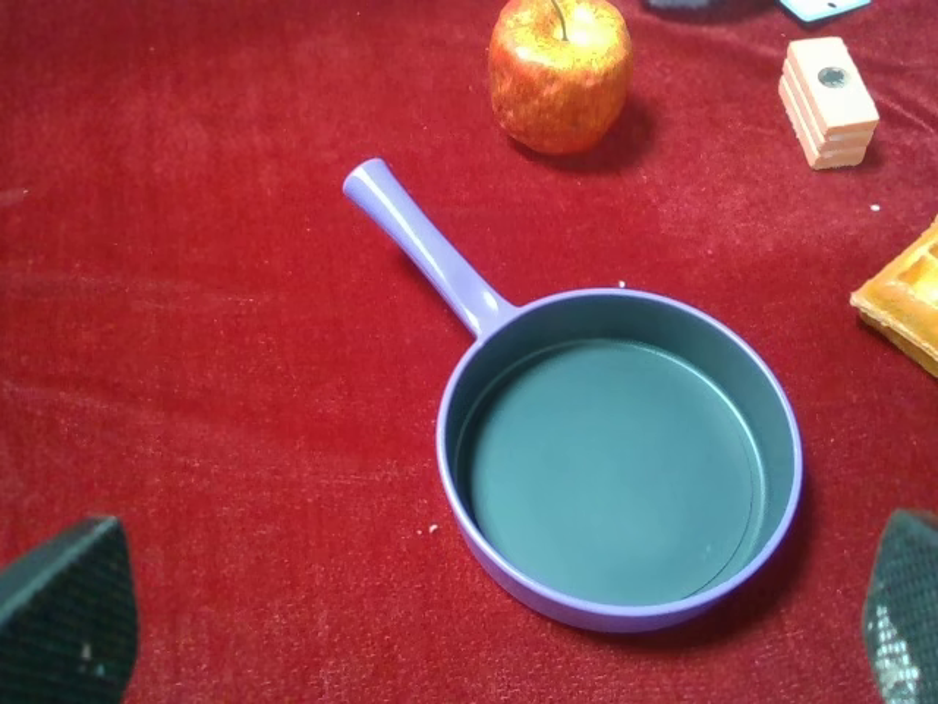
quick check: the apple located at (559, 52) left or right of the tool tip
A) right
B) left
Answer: A
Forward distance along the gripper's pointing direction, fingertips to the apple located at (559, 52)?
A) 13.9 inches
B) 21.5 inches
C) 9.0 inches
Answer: A
